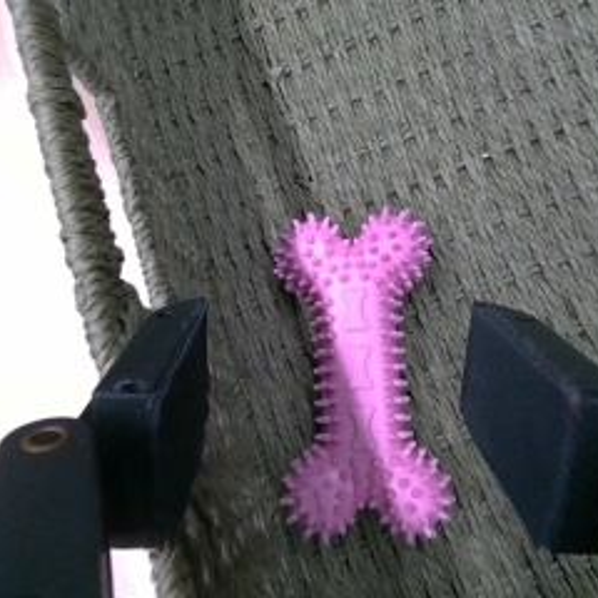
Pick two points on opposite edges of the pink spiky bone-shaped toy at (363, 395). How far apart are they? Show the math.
True size ≈ 9.3 cm
Endpoints: (359, 236), (367, 505)
Size in the image = √((367 − 359)² + (505 − 236)²) = 269 px
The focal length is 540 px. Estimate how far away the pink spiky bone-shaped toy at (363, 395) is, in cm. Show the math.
Depth = focal length × true size ÷ size in the image = 540 × 9.3 ÷ 269 = 18.7 cm
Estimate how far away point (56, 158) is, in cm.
12.1
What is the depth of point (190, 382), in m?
0.087
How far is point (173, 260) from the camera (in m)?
0.187
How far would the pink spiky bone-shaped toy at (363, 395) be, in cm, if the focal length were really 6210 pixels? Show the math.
Depth = focal length × true size ÷ size in the image = 6210 × 9.3 ÷ 269 = 214.7 cm
